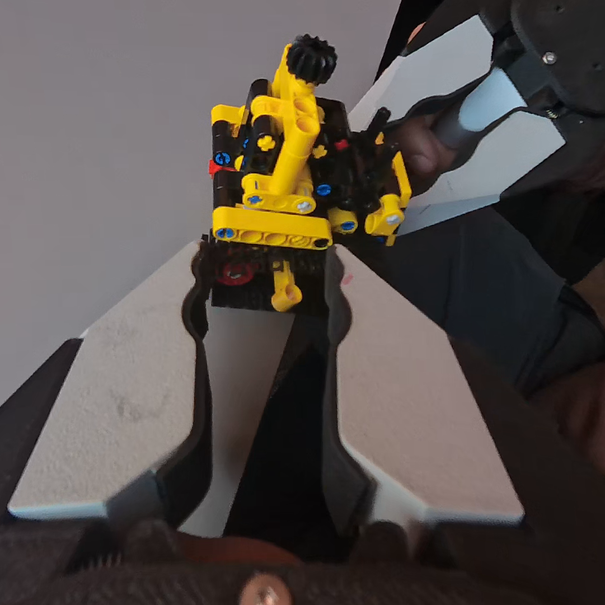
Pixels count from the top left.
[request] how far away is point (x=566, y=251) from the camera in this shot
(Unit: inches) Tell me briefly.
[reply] 33.1 in from the camera.
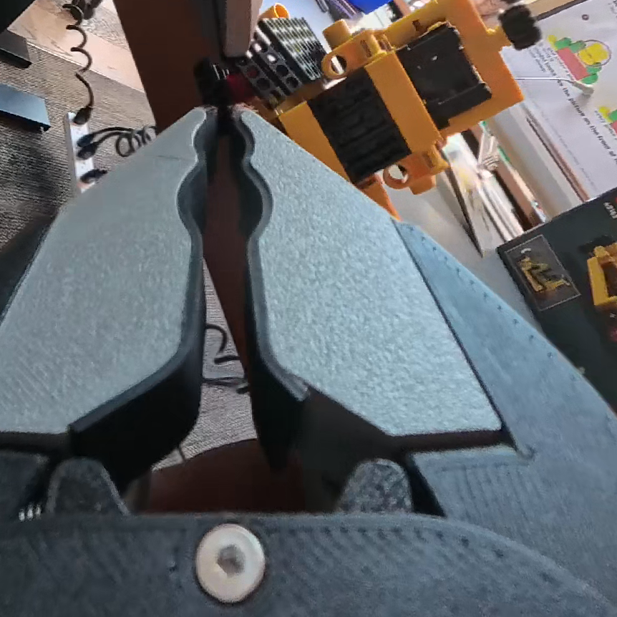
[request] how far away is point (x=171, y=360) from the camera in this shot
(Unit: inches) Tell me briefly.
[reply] 2.9 in from the camera.
